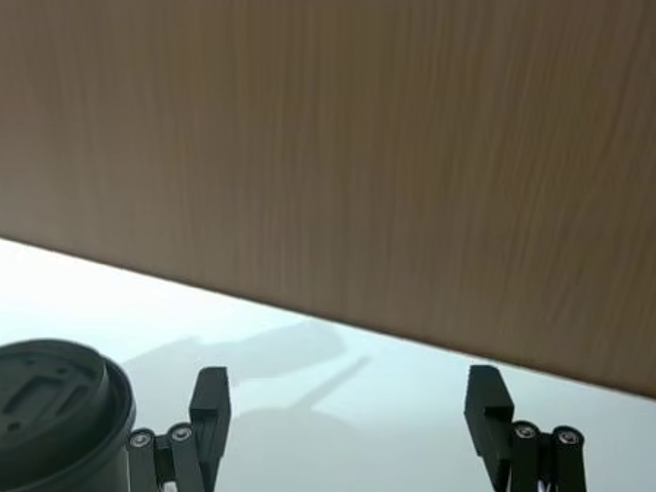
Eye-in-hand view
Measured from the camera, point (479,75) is 351 mm away.
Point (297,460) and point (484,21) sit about 290 mm from each other.
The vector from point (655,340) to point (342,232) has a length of 224 mm.
